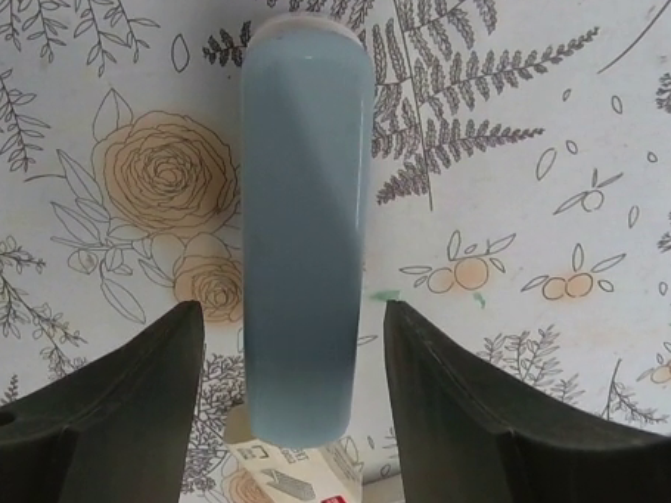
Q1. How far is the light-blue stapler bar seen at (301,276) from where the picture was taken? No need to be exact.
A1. about 13 centimeters

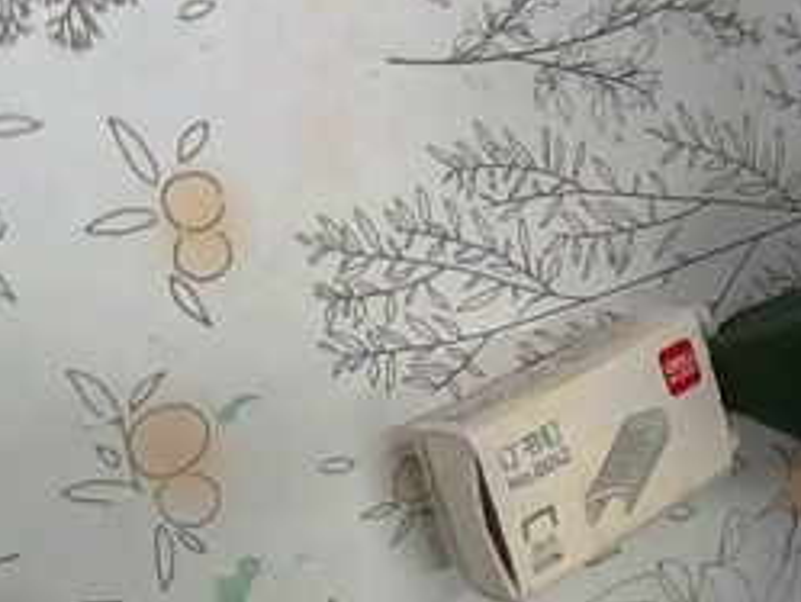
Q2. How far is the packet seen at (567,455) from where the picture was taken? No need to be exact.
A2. about 21 centimeters

